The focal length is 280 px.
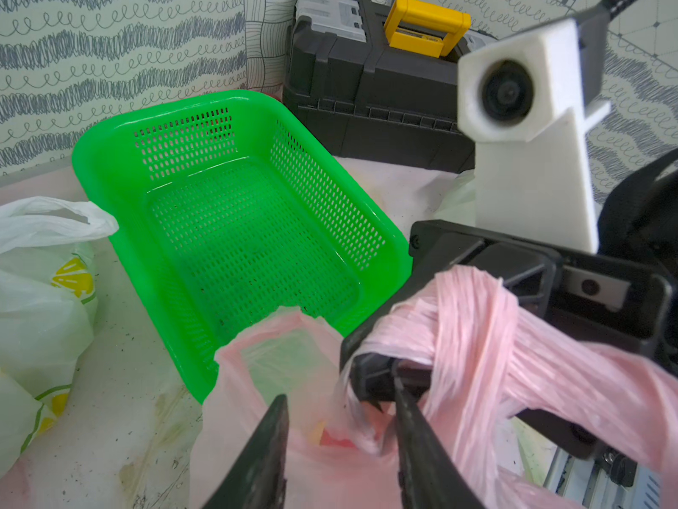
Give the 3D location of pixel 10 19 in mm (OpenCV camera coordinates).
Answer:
(-354, -237, 306)

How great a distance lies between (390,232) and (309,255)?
12.7cm

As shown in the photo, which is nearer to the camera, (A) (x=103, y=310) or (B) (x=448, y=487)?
(B) (x=448, y=487)

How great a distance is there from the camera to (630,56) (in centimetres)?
44.7

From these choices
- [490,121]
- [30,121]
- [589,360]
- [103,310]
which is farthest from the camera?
[30,121]

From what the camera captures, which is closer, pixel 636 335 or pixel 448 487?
pixel 448 487

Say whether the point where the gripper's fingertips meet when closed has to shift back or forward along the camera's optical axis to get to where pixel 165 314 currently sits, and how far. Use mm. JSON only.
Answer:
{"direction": "forward", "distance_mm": 156}

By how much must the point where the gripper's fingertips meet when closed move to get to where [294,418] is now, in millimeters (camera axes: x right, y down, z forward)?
(-22, 25, 42)

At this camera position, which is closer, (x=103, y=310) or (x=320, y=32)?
(x=103, y=310)

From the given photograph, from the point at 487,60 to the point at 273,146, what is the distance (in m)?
0.40

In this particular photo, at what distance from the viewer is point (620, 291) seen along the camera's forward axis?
0.322ft

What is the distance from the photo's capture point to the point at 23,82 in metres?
0.35

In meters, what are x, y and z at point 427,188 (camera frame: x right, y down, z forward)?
(0.173, -0.122, 0.554)

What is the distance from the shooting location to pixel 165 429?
292 mm

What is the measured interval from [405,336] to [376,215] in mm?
282

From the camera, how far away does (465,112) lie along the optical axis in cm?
11.5

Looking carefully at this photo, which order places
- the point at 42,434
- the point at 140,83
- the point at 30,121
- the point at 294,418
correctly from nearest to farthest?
the point at 294,418 < the point at 42,434 < the point at 30,121 < the point at 140,83

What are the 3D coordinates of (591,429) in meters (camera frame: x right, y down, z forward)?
(0.074, 0.048, 0.083)

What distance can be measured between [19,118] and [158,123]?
178 mm

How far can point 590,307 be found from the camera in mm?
108

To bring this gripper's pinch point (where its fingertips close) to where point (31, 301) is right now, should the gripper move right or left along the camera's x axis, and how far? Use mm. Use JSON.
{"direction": "left", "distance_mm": 248}

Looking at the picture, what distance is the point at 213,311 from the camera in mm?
351

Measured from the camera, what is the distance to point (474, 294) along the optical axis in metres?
0.10

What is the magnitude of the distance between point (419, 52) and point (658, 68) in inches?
14.63

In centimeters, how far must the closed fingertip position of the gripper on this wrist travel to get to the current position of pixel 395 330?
3.1

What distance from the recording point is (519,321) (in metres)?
0.09

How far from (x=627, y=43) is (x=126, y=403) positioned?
32.71 inches
